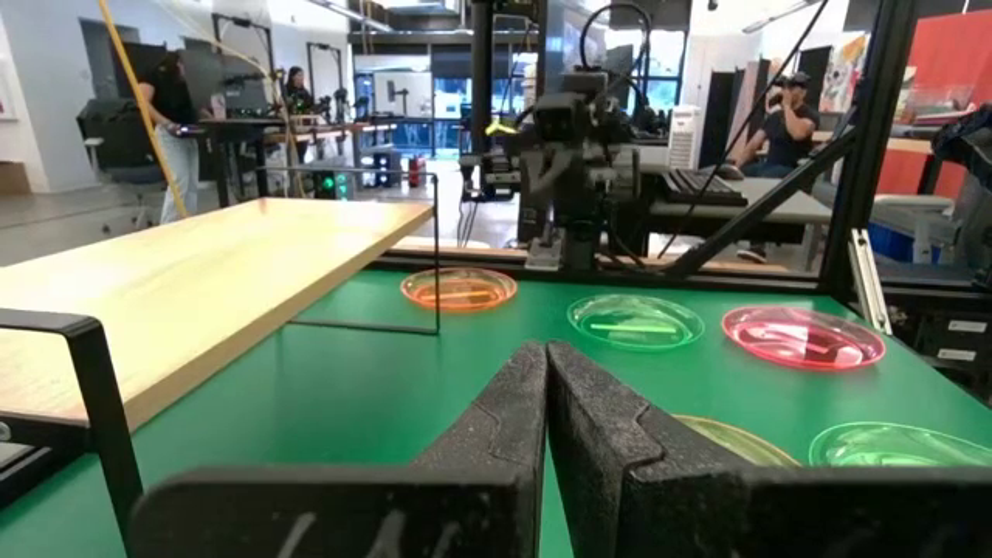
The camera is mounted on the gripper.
(1) image from the wrist: is it up or down to get on the green plate located at (859, 444)
Solution: down
(2) how far do I still have to push forward to be even with the green plate located at (859, 444)
In m, please. Digits only.
Solution: 0.22
(3) Checking alignment with the green plate located at (859, 444): does the arm go left or right?
Solution: right
